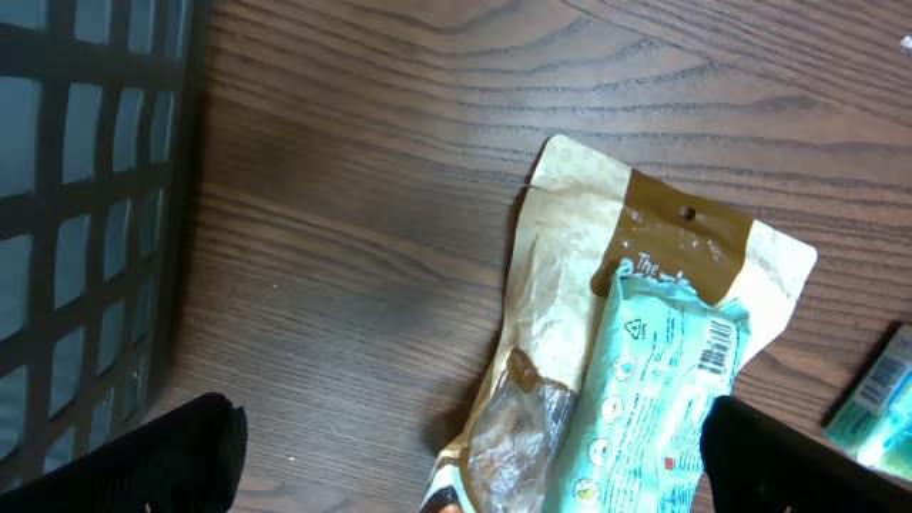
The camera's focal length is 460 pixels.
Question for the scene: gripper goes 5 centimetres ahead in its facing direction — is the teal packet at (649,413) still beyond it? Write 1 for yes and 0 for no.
1
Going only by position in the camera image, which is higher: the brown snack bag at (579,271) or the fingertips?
In the camera image, the brown snack bag at (579,271) appears higher than the fingertips.
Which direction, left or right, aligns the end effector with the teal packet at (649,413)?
Right, I think.
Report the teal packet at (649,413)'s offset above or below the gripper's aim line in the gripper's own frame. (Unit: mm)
The up/down offset of the teal packet at (649,413) from the tool axis, in the end effector's frame, is 81 millimetres down.
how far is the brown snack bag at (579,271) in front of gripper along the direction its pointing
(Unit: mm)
116 millimetres ahead.
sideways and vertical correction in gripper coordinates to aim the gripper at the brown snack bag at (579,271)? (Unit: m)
Move 0.056 metres to the right and 0.027 metres down.
